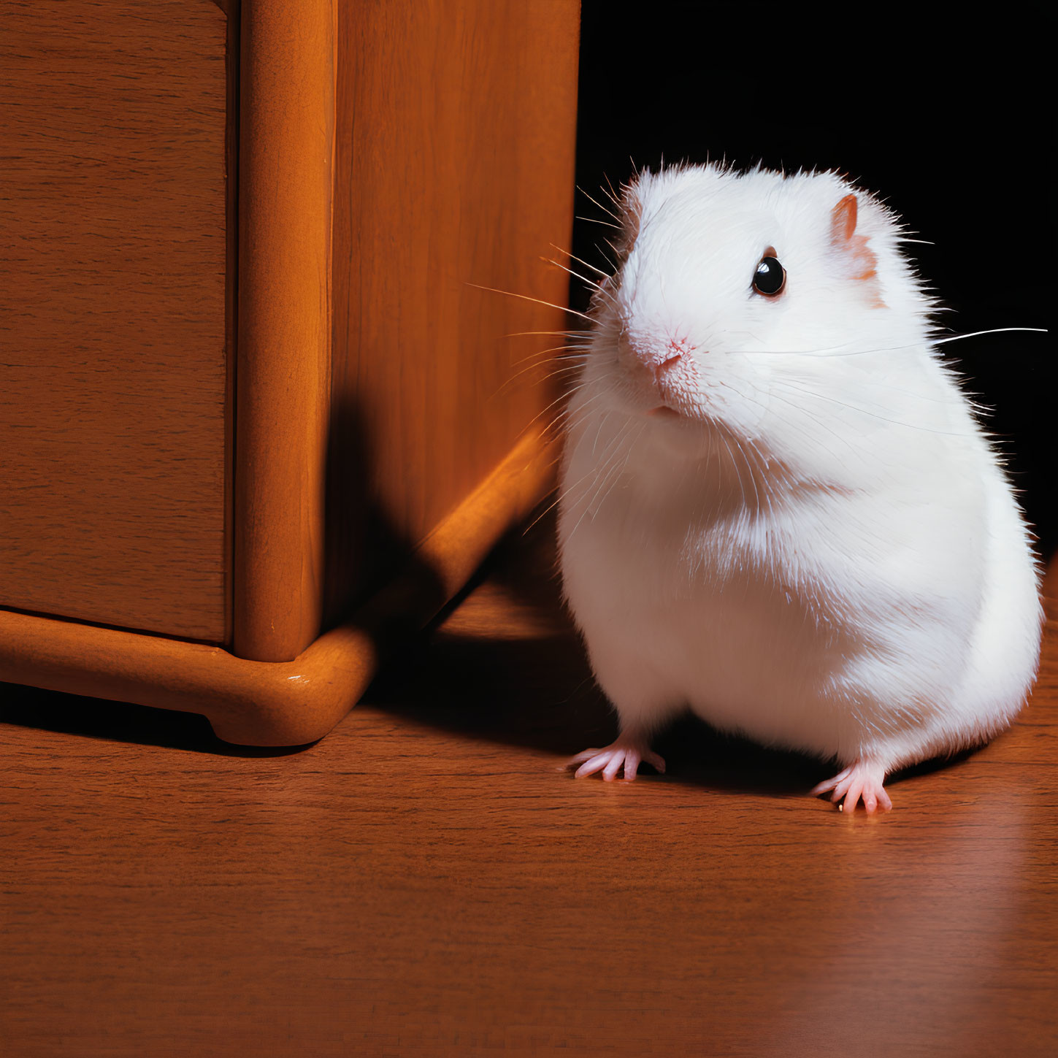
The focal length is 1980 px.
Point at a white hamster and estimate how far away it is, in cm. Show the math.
Pixel: (786, 487)
Edge pixels: (691, 169), (876, 810)
Apparent size = √((876 - 691)² + (810 - 169)²) = 667 px
Physical size ≈ 8.5 cm
Depth = focal length × physical size / apparent size = 1980 × 8.5 / 667 = 25.2 cm
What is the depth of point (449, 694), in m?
0.298
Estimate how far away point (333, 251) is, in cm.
26.2
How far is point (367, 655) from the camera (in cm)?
28.3
